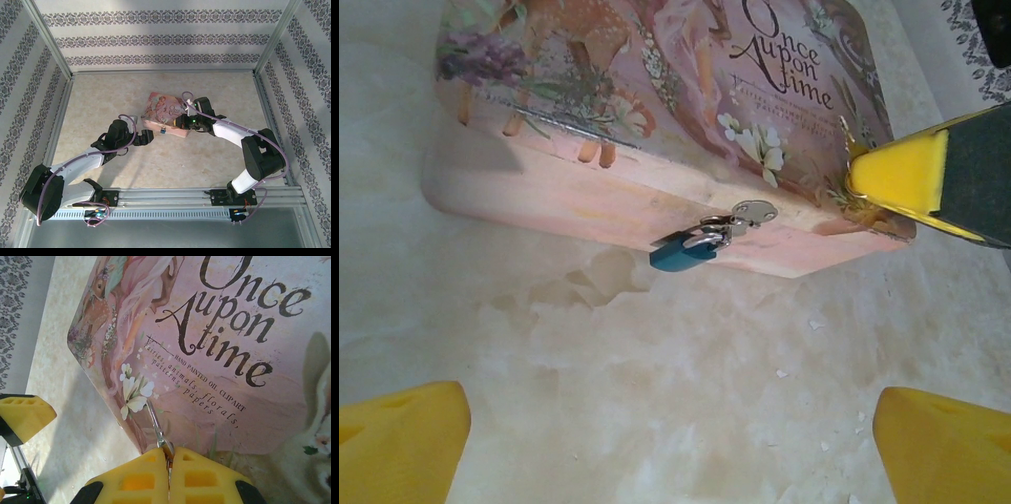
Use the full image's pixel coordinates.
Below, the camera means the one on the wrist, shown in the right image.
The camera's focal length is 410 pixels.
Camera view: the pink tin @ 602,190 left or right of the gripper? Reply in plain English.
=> The pink tin @ 602,190 lies to the gripper's left.
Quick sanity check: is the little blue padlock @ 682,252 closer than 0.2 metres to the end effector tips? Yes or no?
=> yes
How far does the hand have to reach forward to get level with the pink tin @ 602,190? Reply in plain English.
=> The pink tin @ 602,190 lies ahead of the gripper tips, along the gripper axis, by 8.0 centimetres.
